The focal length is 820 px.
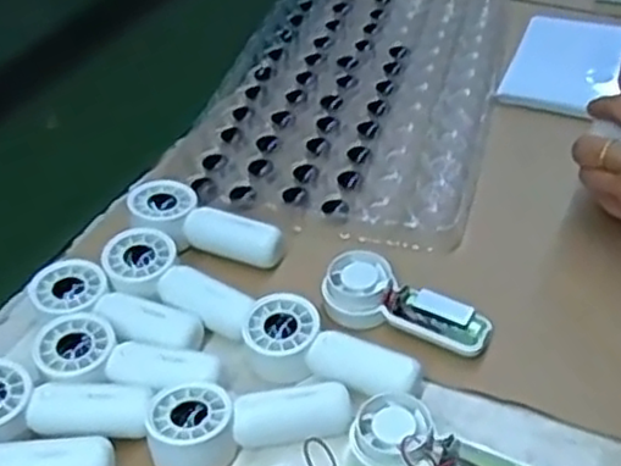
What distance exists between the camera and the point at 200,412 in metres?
0.447

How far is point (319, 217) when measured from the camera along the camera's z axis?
595mm

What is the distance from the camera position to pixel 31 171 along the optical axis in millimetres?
745

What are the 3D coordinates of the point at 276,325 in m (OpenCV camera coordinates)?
(-0.020, 0.055, 0.494)

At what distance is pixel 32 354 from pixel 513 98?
437mm

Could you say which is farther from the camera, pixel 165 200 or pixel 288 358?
pixel 165 200

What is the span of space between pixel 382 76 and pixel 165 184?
0.801 feet

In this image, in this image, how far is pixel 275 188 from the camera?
0.620 metres

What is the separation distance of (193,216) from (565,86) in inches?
13.74

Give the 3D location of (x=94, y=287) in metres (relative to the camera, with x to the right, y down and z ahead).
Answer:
(-0.136, 0.034, 0.528)

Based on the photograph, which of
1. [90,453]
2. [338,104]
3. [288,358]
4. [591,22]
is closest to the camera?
[90,453]

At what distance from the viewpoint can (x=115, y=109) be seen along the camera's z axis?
0.768 m

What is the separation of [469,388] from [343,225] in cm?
16.0

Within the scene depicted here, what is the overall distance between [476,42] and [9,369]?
51.4 centimetres

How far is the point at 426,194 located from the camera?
610mm

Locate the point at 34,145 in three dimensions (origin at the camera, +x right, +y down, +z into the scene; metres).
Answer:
(-0.243, -0.077, 0.749)

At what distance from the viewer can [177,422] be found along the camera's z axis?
1.452 feet

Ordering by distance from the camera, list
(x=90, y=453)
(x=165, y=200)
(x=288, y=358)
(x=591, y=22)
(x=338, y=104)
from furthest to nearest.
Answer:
1. (x=591, y=22)
2. (x=338, y=104)
3. (x=165, y=200)
4. (x=288, y=358)
5. (x=90, y=453)

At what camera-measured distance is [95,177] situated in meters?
0.761

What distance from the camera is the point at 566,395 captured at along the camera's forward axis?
541 mm

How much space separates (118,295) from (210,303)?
0.058 m

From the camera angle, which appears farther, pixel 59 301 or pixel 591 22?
pixel 591 22
